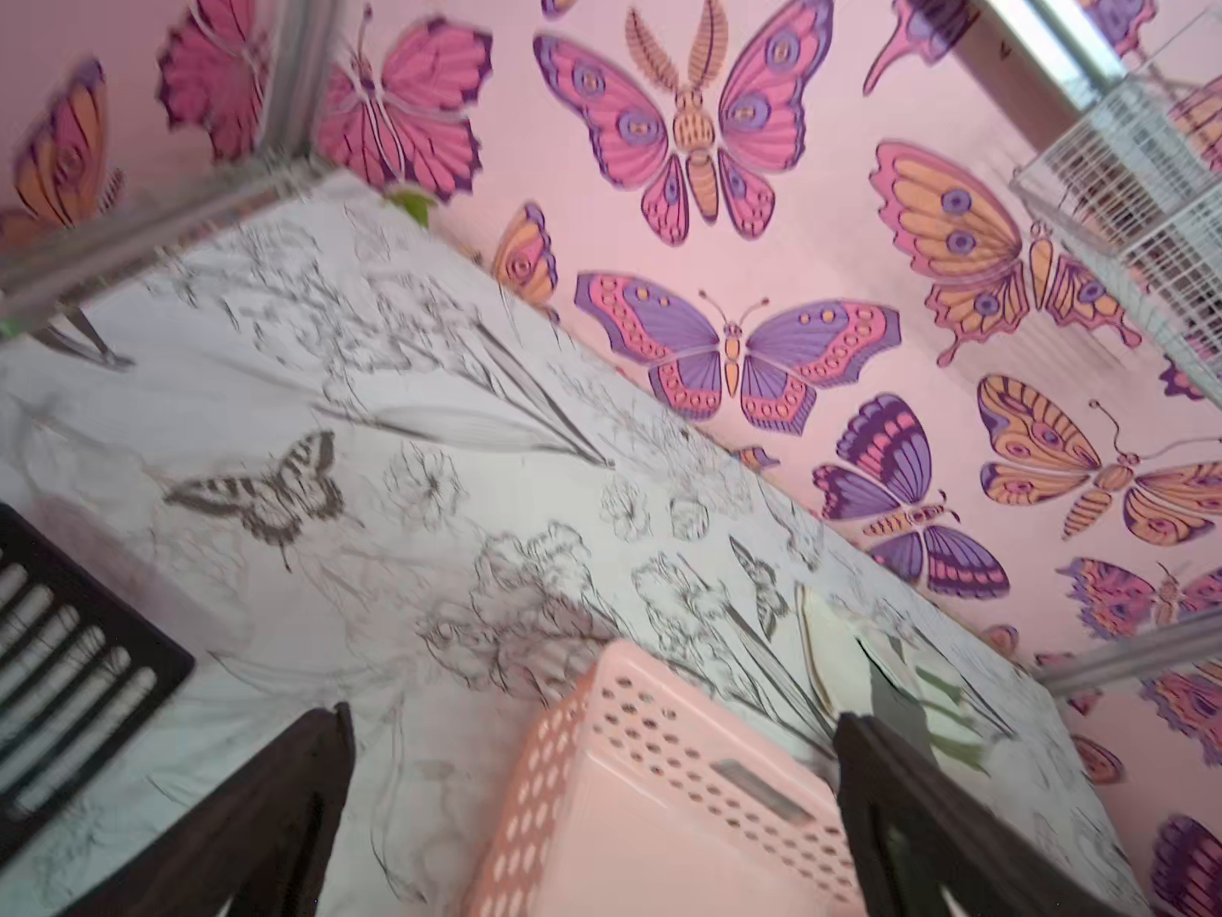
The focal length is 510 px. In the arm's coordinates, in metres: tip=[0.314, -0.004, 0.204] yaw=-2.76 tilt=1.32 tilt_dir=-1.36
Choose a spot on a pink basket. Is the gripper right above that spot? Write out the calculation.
Pink basket: pixel (661, 813)
Where the gripper would land: (334, 887)
Error right in the picture ~ 0.169 m
Error up in the picture ~ 0.043 m
Picture right, in the arm's axes = (cos(yaw), sin(yaw)) = (cos(-2.76), sin(-2.76)) = (-0.928, -0.372)
Picture up, in the arm's axes = (-sin(yaw), cos(yaw)) = (0.372, -0.928)
Move = error right * picture right + error up * picture up = 0.169 * (-0.928, -0.372) + 0.043 * (0.372, -0.928) = (-0.141, -0.103) m
Goal = tip + move = (0.314, -0.004) + (-0.141, -0.103) = (0.173, -0.107) m
Distance to move = sqrt((-0.141)**2 + (-0.103)**2) = 0.175 m
Lined up (within 0.02 m)? 0.175 >= 0.02, so no
